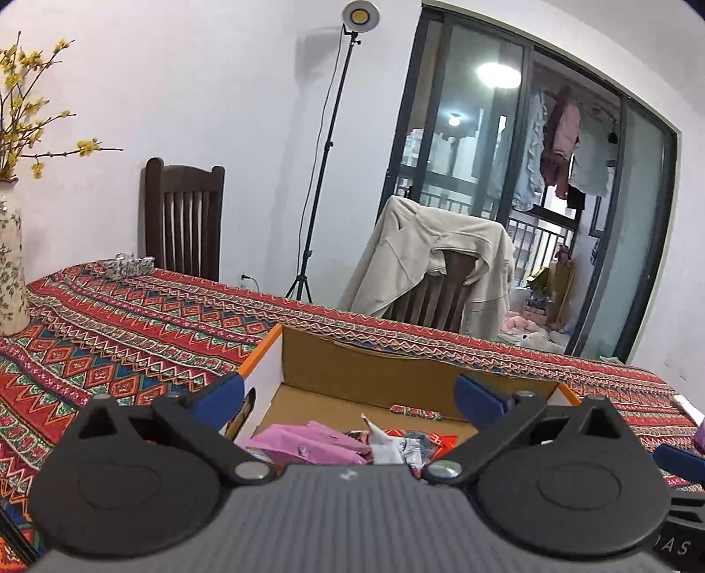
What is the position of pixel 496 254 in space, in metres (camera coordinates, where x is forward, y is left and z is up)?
(1.062, -0.505, 0.135)

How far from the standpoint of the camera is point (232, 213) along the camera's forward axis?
1270mm

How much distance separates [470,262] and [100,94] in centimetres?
117.6

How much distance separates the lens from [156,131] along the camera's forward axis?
64.2 centimetres

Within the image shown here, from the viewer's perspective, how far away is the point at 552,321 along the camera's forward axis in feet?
10.992

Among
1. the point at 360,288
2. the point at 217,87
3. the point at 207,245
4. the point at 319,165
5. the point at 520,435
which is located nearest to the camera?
the point at 520,435

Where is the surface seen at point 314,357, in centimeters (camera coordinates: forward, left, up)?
(33.9, 3.8, -6.6)

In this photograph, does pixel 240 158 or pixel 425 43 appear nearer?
pixel 240 158

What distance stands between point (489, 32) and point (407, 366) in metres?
2.317

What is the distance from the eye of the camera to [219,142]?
98.8 centimetres

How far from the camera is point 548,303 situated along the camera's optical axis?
3.391m

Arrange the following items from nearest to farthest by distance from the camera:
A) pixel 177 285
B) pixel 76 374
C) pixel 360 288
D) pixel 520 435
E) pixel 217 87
pixel 520 435, pixel 76 374, pixel 177 285, pixel 217 87, pixel 360 288

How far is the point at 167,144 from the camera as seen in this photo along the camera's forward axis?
71.1 cm

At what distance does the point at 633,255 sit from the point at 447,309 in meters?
2.064

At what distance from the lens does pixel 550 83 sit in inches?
80.03

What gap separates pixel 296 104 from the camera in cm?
161.6

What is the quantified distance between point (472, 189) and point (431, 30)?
113.2 centimetres

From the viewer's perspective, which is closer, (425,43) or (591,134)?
(425,43)

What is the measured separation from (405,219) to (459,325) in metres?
0.428

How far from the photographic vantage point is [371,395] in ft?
1.126

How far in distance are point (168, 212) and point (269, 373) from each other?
2.243 feet

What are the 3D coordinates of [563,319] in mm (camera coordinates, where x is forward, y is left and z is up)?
(3170, -2411, -293)
